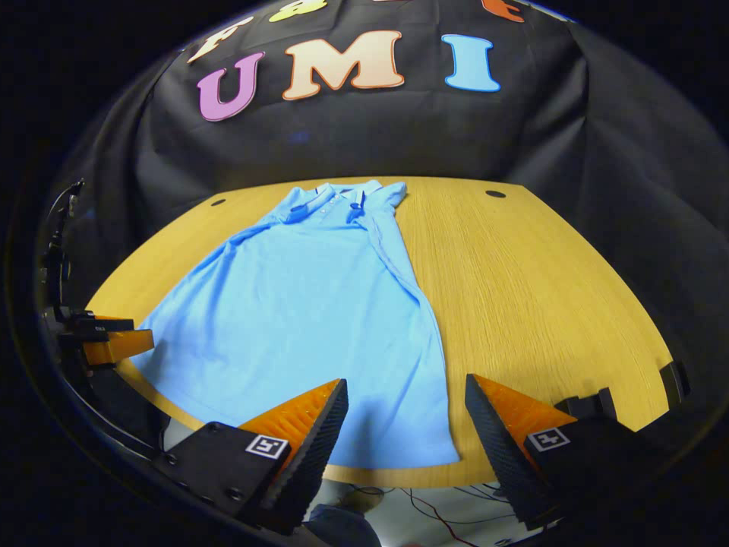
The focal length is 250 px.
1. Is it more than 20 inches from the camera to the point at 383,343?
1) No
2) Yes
1
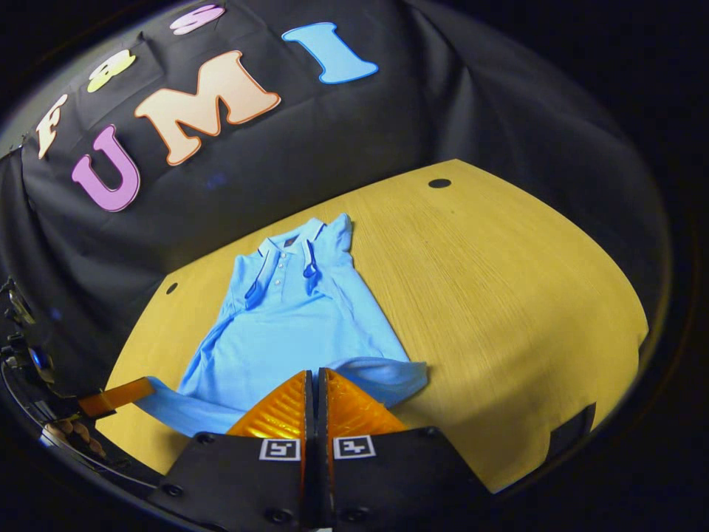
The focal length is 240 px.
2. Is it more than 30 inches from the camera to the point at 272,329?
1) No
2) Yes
1
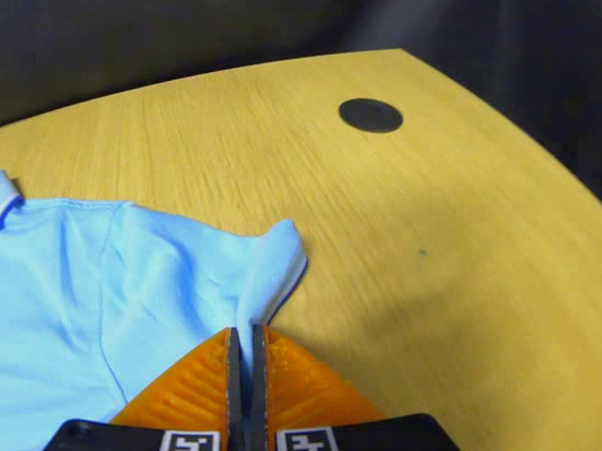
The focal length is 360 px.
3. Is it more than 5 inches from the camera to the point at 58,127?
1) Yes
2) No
1
